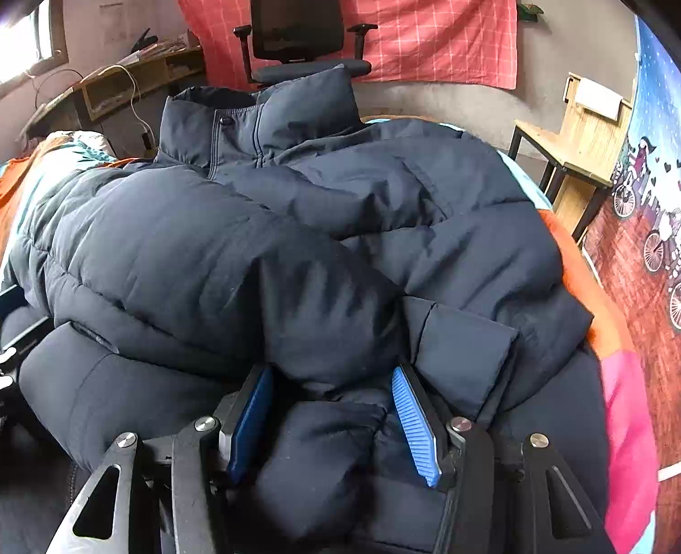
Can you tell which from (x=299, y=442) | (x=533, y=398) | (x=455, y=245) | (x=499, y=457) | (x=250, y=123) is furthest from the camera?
(x=250, y=123)

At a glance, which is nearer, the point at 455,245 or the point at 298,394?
the point at 298,394

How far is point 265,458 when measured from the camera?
0.242 ft

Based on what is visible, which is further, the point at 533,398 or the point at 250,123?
the point at 250,123

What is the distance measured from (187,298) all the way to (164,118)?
0.30 meters

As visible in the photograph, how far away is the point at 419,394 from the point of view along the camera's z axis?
86 millimetres

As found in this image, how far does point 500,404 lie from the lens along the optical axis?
9.9cm

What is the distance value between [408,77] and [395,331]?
66.30 inches

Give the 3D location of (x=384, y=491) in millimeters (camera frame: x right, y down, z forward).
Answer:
(15, 72, 73)

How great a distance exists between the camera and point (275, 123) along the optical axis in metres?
0.26

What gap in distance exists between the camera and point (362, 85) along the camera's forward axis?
1343mm

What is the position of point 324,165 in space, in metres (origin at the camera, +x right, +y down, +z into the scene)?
(-0.011, -0.081, 0.191)

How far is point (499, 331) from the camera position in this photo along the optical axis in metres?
0.10

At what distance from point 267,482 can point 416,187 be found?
17.4 cm

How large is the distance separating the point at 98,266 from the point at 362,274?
0.390 feet

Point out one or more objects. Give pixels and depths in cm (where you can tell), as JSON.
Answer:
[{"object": "jacket", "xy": [192, 248], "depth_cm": 9.5}, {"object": "wooden chair", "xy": [577, 134]}, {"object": "sleeve cuff", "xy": [464, 348], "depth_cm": 10.1}]

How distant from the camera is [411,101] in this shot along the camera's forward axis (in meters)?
1.39

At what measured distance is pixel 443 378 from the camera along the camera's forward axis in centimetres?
10.2
